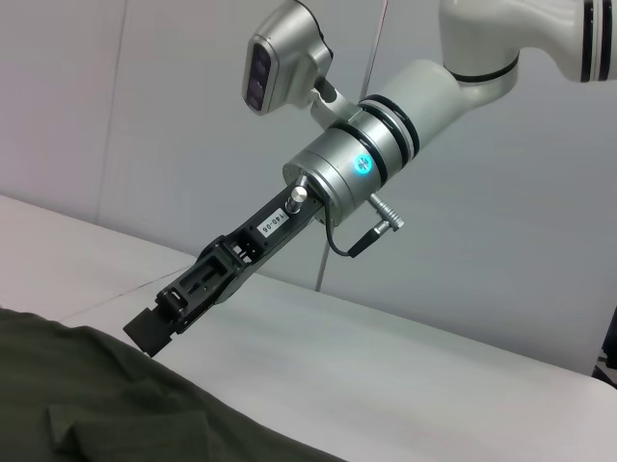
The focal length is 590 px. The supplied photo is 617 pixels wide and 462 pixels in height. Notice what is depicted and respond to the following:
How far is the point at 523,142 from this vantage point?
2.438 ft

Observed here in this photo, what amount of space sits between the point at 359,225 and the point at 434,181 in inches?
4.62

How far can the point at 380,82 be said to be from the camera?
777 millimetres

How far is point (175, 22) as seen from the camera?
843mm

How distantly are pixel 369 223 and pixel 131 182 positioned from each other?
1.232 feet

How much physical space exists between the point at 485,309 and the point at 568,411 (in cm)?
18.7

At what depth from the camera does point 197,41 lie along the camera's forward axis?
2.749ft

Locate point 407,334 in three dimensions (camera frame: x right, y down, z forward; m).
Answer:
(0.134, 0.128, 0.748)

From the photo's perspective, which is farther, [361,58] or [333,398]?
[361,58]

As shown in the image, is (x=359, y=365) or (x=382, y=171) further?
(x=359, y=365)

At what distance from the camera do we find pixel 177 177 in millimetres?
884

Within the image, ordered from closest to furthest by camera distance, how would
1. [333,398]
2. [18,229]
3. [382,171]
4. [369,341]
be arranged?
[382,171] < [333,398] < [369,341] < [18,229]

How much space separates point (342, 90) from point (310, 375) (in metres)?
0.397

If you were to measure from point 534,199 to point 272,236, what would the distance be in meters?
0.461

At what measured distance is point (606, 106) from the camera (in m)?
0.714

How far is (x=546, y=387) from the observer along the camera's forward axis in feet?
2.228

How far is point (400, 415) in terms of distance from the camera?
0.540m

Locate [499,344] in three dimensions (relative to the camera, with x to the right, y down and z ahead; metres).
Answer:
(0.264, 0.147, 0.789)

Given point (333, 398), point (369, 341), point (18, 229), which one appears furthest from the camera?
point (18, 229)

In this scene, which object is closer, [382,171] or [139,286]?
[382,171]

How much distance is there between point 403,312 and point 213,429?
1.410 ft

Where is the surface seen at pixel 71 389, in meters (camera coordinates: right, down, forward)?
(-0.179, 0.121, 0.461)

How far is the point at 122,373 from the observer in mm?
496
